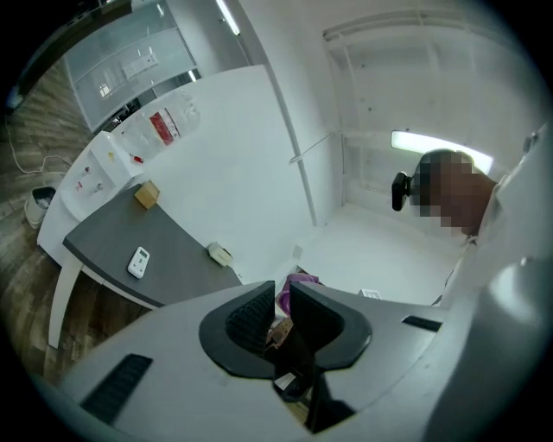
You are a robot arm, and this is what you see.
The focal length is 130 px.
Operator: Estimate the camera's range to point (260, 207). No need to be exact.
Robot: ~1.3m.
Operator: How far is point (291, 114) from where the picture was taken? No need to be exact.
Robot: ~1.1m.
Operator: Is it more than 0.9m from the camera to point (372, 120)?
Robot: Yes.
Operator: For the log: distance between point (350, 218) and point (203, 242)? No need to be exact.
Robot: ~2.4m.
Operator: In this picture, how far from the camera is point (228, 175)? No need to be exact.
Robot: ~1.0m.
